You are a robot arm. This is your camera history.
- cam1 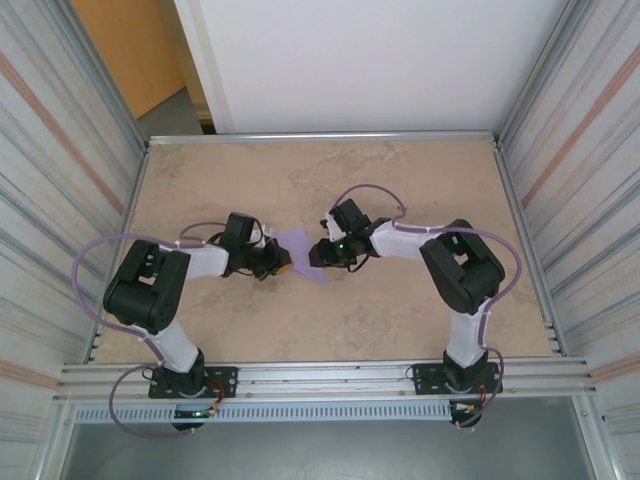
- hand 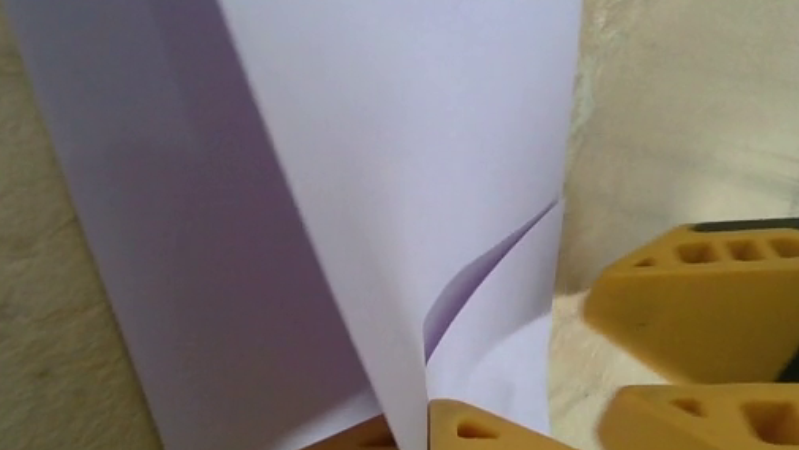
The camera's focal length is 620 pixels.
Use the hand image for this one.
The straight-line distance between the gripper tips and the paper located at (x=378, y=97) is 50 mm.
